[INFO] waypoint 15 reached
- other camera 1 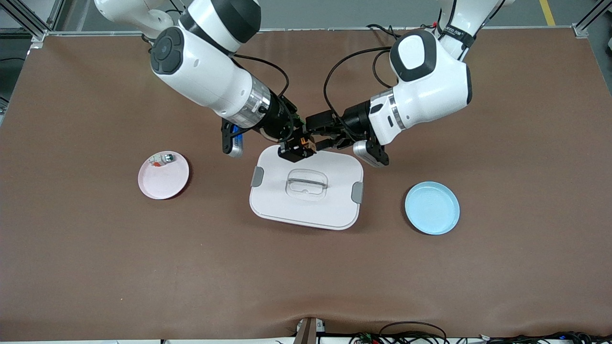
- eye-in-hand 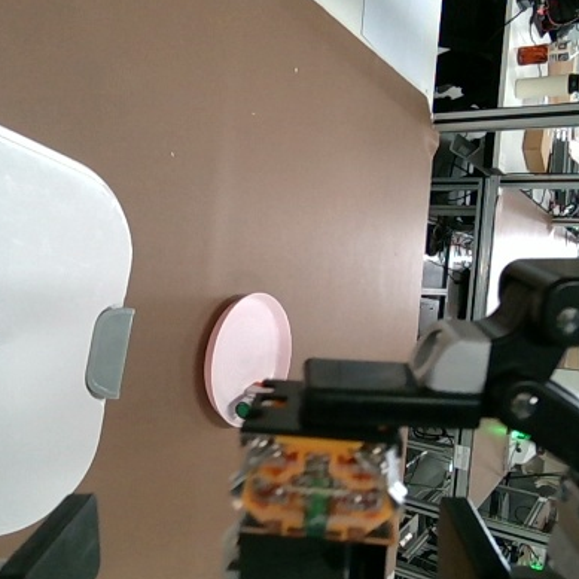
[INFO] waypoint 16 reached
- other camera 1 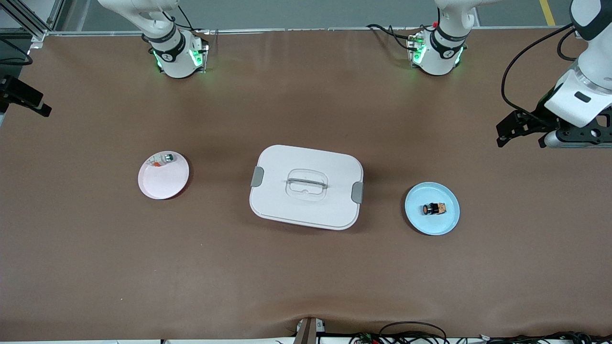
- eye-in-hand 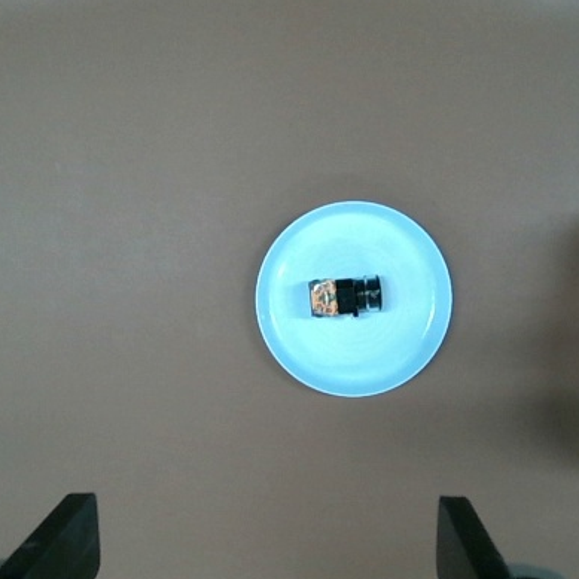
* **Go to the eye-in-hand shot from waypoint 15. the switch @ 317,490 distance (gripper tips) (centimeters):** 2.2
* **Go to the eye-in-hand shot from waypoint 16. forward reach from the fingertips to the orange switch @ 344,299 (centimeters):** 37.3
